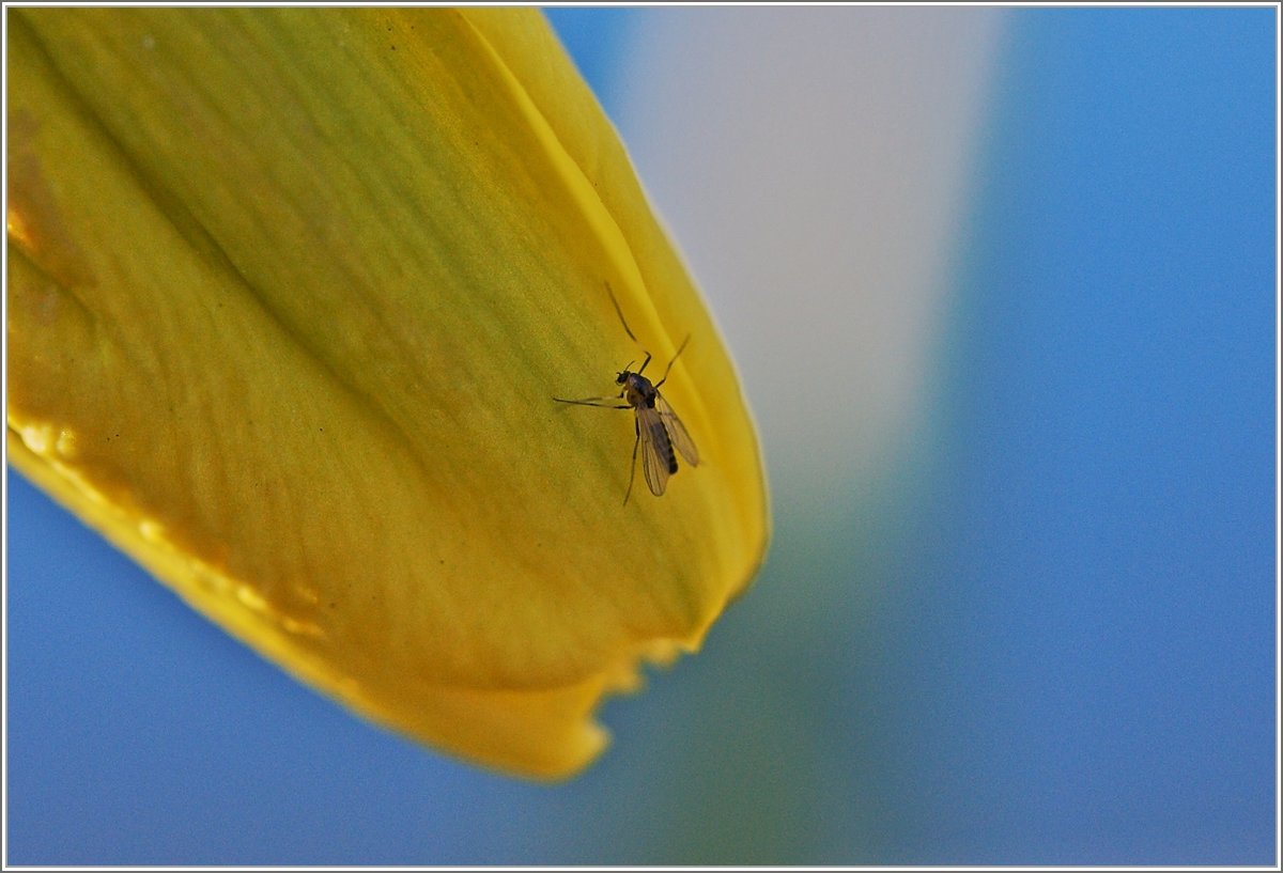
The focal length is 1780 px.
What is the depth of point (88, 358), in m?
0.038
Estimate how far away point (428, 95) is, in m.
0.038
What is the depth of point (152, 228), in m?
0.037
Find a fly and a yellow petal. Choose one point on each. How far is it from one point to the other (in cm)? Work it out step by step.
Fly: at (648, 418), depth ≈ 4.5 cm
Yellow petal: at (366, 358), depth ≈ 3.9 cm
Gap across the image ≈ 0.6 cm
Depth gap = 4.5 − 3.9 = 0.6 cm
Total distance = √(gap across the image² + depth gap²) = √(0.6² + 0.6²) = 0.8 cm
